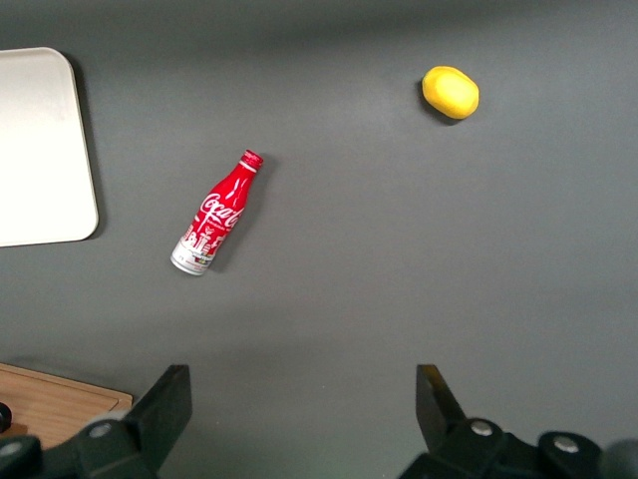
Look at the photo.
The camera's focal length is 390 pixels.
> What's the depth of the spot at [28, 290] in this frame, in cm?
58.8 cm
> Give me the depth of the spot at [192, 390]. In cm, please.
61.4 cm
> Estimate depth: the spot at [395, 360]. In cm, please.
60.9 cm
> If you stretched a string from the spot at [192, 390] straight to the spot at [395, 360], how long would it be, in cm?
32.8 cm
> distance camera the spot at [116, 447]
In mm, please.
89 mm
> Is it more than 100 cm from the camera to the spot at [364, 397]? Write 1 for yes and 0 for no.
0
